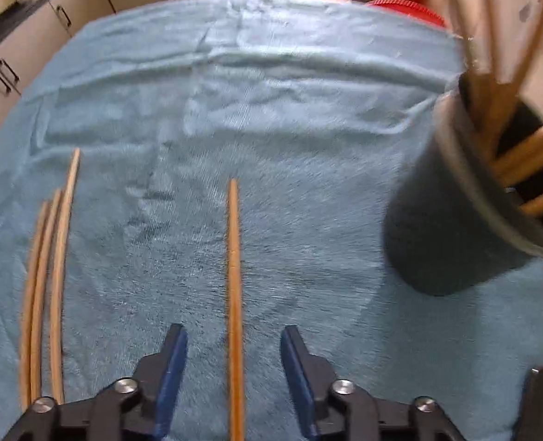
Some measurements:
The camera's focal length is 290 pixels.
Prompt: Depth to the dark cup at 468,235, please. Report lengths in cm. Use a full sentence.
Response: In camera coordinates, the dark cup at 468,235 has a depth of 9.1cm.

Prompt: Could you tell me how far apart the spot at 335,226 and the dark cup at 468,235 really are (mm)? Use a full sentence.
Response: The straight-line distance between the spot at 335,226 and the dark cup at 468,235 is 87mm.

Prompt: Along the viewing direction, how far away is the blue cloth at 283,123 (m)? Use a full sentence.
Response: Seen from the camera, the blue cloth at 283,123 lies at a depth of 0.202m.

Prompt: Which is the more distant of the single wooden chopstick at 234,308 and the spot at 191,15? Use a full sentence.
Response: Measured from the camera, the farther of the single wooden chopstick at 234,308 and the spot at 191,15 is the spot at 191,15.

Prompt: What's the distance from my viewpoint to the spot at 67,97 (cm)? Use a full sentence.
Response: Looking through the camera, the spot at 67,97 is about 24.3cm away.

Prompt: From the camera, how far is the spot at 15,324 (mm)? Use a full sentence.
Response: Looking through the camera, the spot at 15,324 is about 139mm away.

